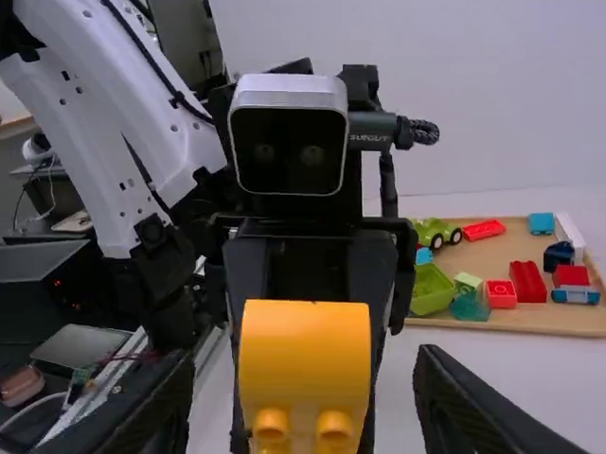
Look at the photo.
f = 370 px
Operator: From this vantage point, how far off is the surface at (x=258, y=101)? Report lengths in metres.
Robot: Looks like 0.124 m.
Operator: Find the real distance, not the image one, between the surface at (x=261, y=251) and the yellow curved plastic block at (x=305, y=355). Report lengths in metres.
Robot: The distance is about 0.074 m.
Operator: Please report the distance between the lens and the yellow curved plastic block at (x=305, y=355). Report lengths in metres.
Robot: Somewhere near 0.086 m.
